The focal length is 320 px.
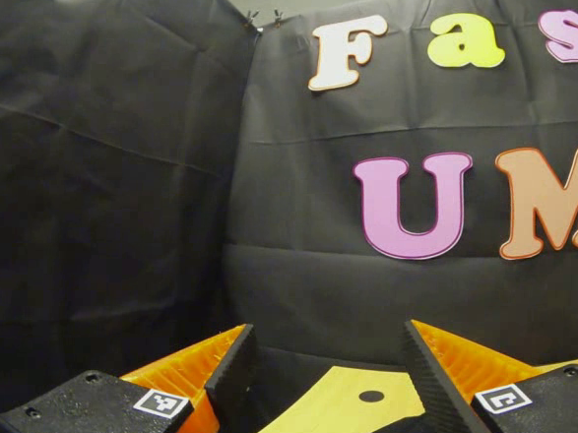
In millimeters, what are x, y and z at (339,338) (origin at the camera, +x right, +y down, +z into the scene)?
(123, 374, 771)

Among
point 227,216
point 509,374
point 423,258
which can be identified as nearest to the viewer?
point 509,374

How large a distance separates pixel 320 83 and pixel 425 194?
1.726 feet

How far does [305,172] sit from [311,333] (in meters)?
0.517

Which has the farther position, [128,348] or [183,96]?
[183,96]

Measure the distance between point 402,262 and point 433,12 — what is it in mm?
866

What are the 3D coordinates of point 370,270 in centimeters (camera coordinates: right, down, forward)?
(19.8, 15.5, 74.3)

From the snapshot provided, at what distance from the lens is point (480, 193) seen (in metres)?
0.620

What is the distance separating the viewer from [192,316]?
31.08 inches

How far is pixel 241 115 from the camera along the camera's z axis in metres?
1.023

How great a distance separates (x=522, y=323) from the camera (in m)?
0.552

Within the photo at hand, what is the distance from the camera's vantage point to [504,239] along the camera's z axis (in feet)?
1.914

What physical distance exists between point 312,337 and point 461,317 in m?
0.396

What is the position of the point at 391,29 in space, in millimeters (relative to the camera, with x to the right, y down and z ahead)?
(313, -669, 777)

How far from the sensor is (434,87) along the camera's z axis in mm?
696

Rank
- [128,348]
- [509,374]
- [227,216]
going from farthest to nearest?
[227,216]
[128,348]
[509,374]

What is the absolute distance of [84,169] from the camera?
0.476 m

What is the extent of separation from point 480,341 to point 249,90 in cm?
116.6

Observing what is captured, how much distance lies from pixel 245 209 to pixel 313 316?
421mm

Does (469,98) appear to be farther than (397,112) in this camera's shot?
No

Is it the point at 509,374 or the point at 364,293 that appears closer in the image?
the point at 509,374

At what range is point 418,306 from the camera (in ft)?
2.228

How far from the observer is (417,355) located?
0.122 m
